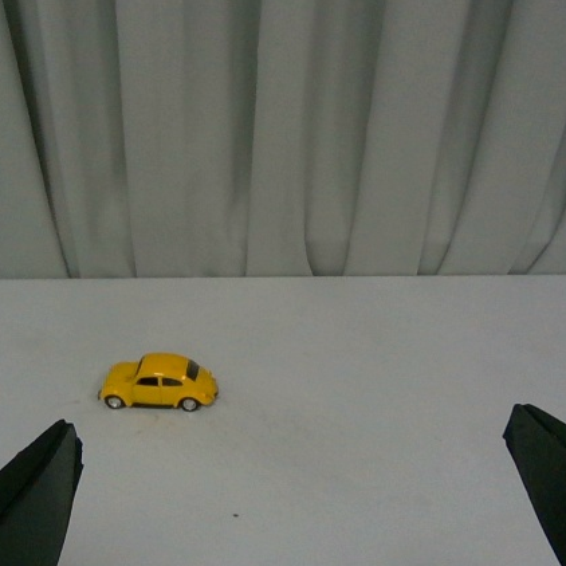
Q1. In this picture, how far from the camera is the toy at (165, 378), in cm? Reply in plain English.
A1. 46.6 centimeters, roughly.

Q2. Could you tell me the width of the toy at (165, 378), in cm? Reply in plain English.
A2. 4.8 centimeters, roughly.

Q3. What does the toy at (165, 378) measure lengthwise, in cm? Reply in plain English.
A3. About 10.1 centimeters.

